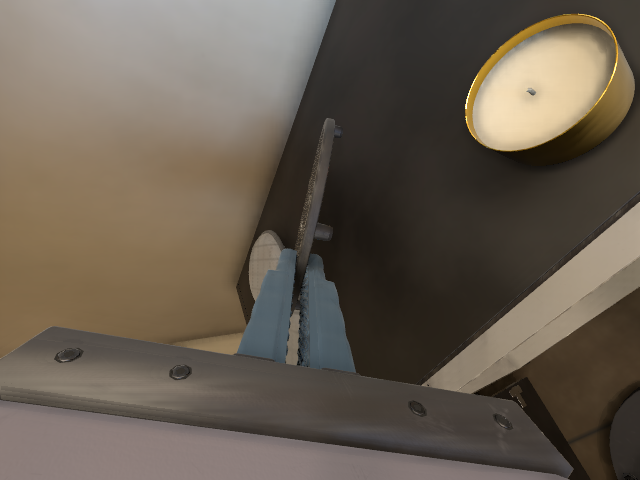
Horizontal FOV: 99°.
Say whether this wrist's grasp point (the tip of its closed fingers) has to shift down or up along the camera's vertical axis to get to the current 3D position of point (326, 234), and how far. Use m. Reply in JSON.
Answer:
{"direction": "up", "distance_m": 0.023}

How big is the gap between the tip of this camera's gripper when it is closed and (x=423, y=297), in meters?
0.108

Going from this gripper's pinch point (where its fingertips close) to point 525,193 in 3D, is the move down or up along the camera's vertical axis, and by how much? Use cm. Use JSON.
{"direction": "up", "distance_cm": 4.9}

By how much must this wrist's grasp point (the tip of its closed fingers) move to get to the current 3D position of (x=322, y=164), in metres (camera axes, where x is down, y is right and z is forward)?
(-0.068, 0.017, -0.030)

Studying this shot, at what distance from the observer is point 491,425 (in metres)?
0.070

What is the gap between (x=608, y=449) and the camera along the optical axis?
2.302ft

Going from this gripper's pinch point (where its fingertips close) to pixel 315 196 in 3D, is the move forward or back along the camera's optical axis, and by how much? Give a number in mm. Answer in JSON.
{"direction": "back", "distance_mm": 35}

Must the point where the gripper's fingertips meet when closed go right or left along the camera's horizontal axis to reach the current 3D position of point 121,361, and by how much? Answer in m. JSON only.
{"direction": "left", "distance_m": 0.030}

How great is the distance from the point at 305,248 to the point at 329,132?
0.084 meters

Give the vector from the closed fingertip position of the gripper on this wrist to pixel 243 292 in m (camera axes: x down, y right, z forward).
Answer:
(0.093, -0.148, 0.384)

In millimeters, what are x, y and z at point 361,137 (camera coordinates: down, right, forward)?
(-112, 45, 302)

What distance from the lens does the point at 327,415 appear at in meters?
0.062

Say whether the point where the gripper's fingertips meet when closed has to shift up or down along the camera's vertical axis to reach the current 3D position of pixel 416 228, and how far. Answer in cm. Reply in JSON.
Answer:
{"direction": "up", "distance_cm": 3.0}

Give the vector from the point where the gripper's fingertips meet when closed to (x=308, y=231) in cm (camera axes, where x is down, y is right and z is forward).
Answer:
(-2.5, 0.8, -3.5)

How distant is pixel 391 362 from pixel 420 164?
0.592 ft

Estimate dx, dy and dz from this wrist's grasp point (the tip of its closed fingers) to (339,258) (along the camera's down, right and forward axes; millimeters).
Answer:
(2, 39, 118)

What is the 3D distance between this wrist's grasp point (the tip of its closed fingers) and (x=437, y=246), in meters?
0.112

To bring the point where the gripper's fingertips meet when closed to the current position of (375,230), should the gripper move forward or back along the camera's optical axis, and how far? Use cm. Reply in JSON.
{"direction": "forward", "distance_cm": 7.2}

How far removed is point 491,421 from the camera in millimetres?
72
